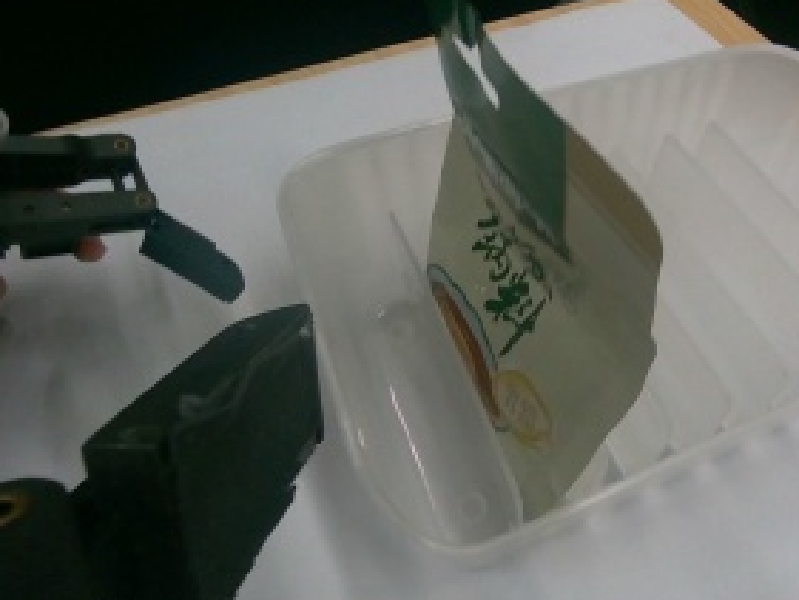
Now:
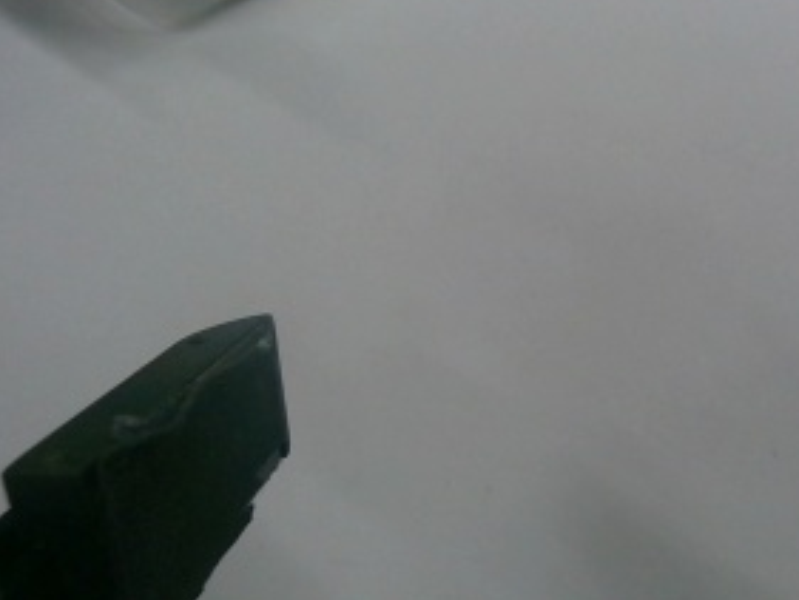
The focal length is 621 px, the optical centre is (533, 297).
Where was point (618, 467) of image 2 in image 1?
out of view
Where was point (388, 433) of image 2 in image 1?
out of view
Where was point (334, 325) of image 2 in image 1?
out of view
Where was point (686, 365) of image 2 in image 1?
out of view
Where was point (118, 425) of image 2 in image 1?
on the gripper
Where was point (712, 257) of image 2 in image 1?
out of view
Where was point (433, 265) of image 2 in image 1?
out of view
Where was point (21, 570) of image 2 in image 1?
on the gripper
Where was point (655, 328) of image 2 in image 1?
out of view
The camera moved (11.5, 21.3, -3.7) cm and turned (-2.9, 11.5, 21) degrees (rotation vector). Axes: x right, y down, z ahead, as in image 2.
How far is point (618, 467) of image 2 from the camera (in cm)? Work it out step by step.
Same point in image 1: out of view, so can't triangulate
Depth ≈ 16.3 cm
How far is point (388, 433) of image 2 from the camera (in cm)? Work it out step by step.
Same point in image 1: out of view, so can't triangulate
Depth ≈ 16.8 cm
